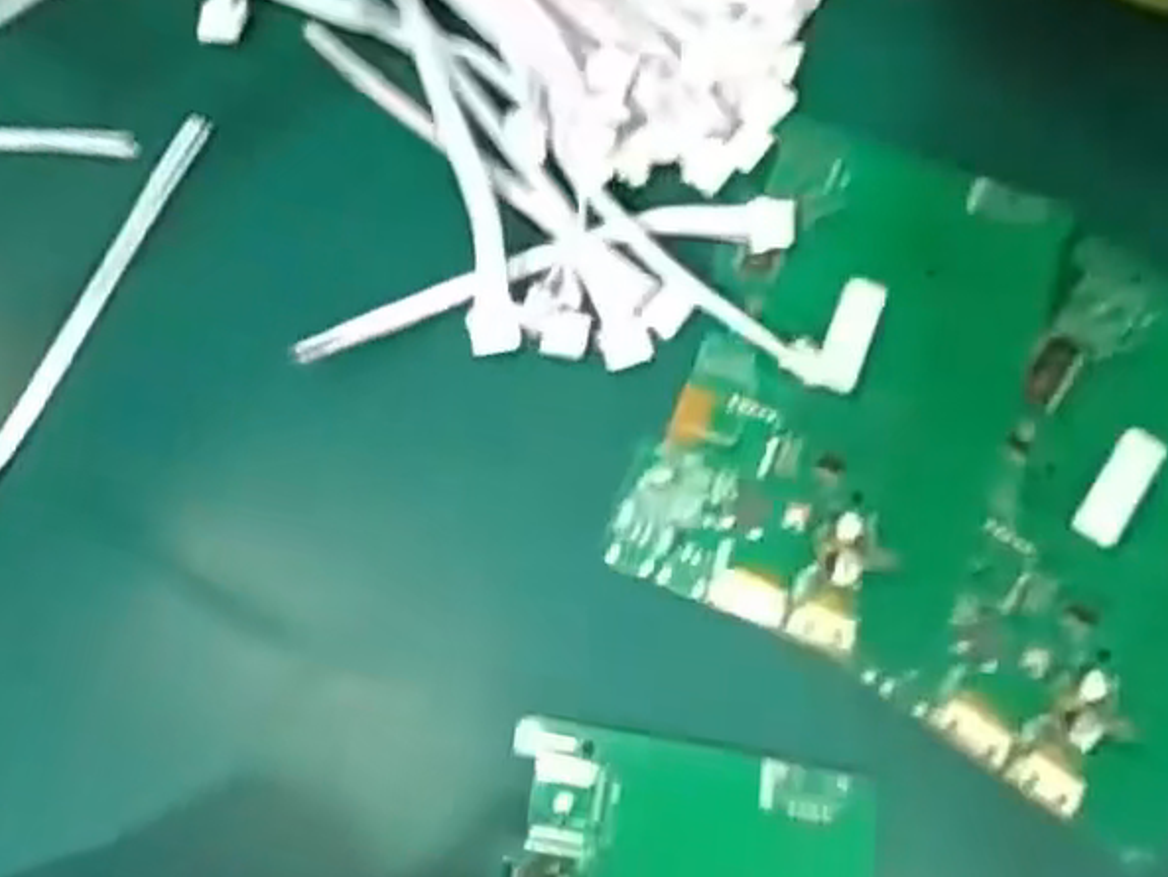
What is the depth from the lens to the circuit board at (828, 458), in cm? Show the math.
Edge pixels: (919, 156), (763, 626)
Real size across the line of sight ≈ 12.3 cm
Size in pixels = √((919 - 763)² + (626 - 156)²) = 495 px
Focal length ≈ 1340 px
Distance from the camera = focal length × real size / size in pixels = 1340 × 12.3 / 495 = 33.3 cm
